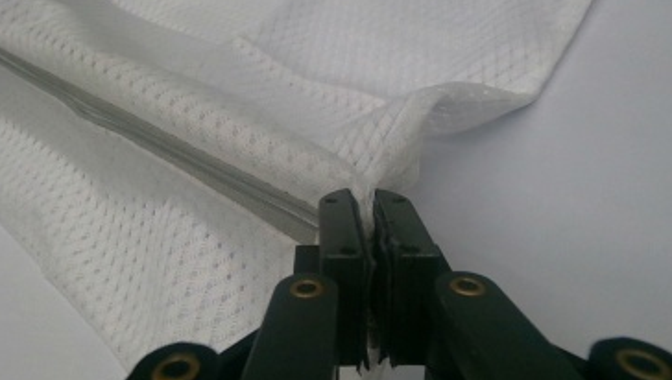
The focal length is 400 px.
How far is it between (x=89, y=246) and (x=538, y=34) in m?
0.230

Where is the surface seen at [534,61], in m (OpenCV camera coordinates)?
(0.091, -0.059, 0.188)

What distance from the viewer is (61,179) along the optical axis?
0.189 metres

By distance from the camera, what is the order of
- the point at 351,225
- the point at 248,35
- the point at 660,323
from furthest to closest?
the point at 248,35, the point at 660,323, the point at 351,225

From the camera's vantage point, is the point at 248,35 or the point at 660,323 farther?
the point at 248,35

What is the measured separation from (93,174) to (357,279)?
164mm

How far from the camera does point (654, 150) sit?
0.158 meters

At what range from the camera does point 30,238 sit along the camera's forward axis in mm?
179

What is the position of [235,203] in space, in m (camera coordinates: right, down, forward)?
(-0.040, 0.006, 0.158)

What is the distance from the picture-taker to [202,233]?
0.523 ft

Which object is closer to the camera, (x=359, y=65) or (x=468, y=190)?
(x=468, y=190)

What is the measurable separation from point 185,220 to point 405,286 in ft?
0.380

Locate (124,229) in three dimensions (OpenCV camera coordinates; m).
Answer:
(-0.093, 0.017, 0.172)

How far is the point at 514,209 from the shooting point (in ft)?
0.508

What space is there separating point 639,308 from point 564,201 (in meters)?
0.042

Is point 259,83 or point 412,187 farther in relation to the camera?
point 259,83

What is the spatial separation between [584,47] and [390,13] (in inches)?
3.81

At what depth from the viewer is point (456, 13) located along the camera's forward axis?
216 millimetres

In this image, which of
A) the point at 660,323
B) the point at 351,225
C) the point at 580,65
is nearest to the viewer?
the point at 351,225

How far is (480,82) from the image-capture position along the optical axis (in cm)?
18.7

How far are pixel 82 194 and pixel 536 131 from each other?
20.5 cm

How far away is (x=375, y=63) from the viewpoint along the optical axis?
206 mm

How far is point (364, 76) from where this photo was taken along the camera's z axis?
20.2 centimetres
